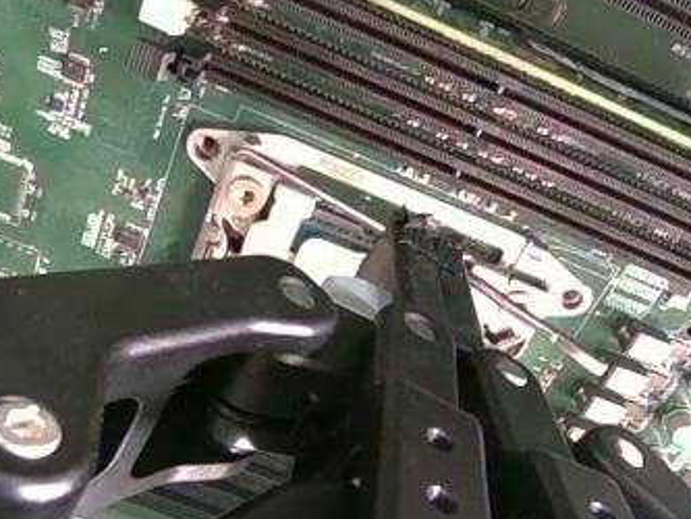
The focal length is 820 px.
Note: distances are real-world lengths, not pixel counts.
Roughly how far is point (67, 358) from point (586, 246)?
142 millimetres

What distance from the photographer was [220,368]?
107mm

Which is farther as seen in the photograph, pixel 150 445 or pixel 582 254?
pixel 582 254

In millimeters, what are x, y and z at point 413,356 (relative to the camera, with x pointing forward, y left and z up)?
(114, -10, -14)

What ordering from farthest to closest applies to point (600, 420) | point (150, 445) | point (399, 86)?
point (600, 420) → point (399, 86) → point (150, 445)

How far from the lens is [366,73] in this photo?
0.175 metres

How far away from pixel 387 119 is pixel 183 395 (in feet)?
0.308

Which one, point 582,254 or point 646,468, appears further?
point 582,254

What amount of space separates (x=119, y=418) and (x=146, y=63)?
8.9 cm

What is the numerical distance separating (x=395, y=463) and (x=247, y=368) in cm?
2.9

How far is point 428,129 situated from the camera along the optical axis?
0.184m

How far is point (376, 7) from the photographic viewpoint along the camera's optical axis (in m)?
0.169

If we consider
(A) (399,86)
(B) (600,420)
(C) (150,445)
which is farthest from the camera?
(B) (600,420)

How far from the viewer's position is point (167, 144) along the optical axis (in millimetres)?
191

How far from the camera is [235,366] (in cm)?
10.7

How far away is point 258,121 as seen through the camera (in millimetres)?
187

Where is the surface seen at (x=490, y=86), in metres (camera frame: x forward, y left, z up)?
(0.176, -0.031, 0.036)

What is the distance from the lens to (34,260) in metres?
0.207

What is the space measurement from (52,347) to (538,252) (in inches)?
5.16

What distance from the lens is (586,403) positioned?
0.207 metres

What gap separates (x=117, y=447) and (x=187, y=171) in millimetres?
105

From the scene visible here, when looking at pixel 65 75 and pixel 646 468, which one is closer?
pixel 646 468

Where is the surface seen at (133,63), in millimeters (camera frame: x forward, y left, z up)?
(165, 42, 38)
